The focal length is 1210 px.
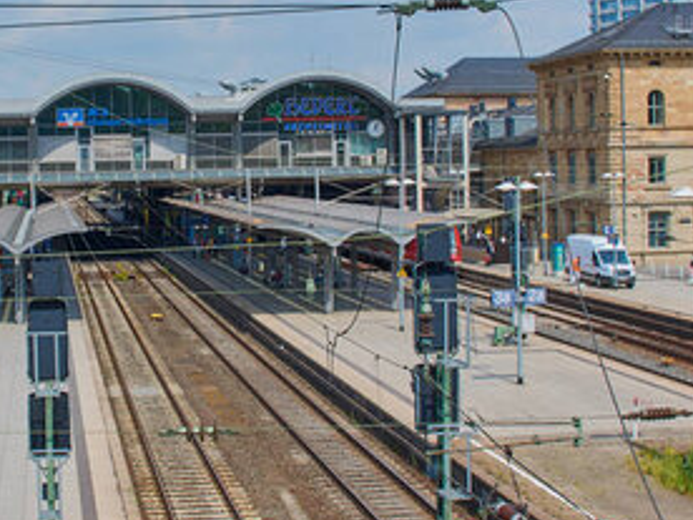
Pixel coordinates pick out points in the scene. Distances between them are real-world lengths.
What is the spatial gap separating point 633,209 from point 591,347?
23.2 metres

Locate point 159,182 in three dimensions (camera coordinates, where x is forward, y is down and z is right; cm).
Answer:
(6499, -422, -1015)

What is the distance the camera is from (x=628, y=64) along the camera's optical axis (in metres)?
55.4

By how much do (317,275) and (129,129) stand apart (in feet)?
62.6

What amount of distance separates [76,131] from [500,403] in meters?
44.7

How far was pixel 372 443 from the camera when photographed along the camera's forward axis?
2458 cm

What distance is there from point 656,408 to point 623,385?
3.27 meters

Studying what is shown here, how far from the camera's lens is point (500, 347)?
35.2 metres

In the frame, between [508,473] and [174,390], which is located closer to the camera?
[508,473]

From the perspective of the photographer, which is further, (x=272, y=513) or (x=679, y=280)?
(x=679, y=280)

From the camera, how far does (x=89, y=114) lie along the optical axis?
6625 cm

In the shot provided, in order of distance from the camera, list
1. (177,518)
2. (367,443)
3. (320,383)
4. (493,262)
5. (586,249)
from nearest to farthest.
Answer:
(177,518) < (367,443) < (320,383) < (586,249) < (493,262)

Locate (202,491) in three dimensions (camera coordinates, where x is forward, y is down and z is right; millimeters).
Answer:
(20993, 3976, -2500)

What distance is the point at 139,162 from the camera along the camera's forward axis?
67592 millimetres

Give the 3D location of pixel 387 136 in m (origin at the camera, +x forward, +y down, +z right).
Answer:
(70.99, -7.24, 2.41)

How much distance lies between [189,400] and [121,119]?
40.2 m

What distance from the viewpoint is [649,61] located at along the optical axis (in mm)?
55598

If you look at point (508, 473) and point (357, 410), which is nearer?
point (508, 473)

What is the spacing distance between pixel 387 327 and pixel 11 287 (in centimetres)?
1898

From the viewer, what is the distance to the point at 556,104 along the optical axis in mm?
62487

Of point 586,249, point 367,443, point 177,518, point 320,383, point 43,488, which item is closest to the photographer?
point 43,488

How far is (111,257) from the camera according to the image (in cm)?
7420

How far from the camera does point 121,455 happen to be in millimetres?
23173
